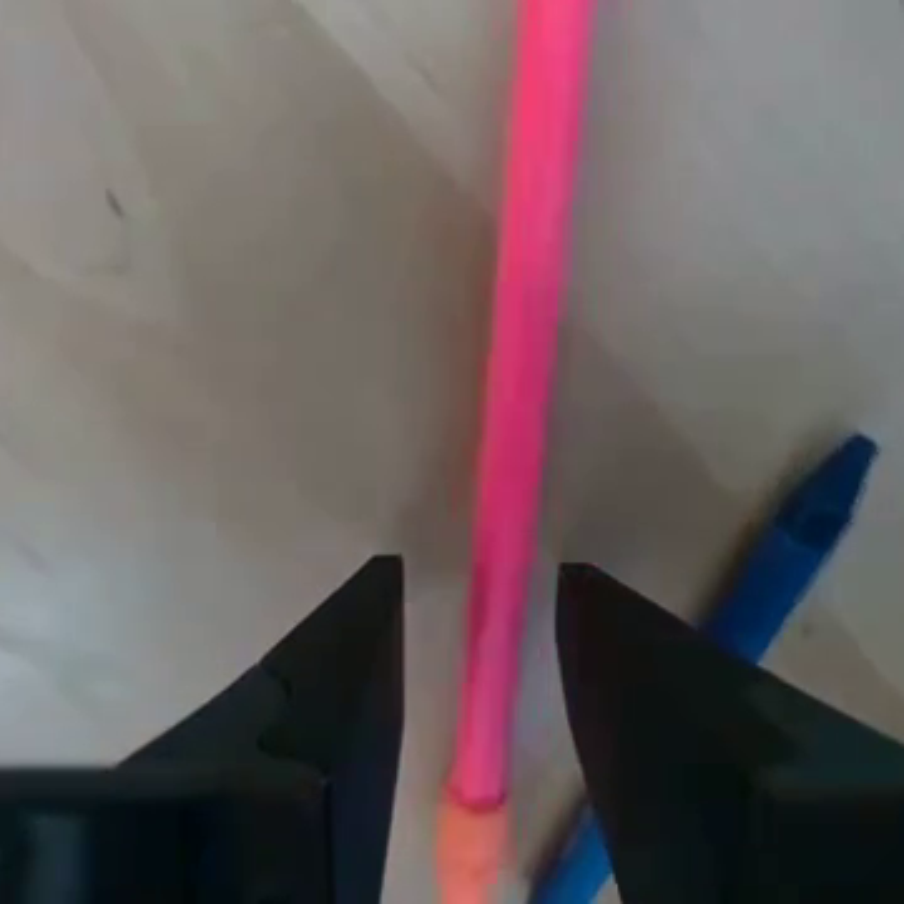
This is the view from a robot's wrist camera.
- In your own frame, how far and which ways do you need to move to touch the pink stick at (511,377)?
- right 0.1 centimeters, up 2.9 centimeters, back 0.1 centimeters
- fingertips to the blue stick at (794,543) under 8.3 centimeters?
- yes
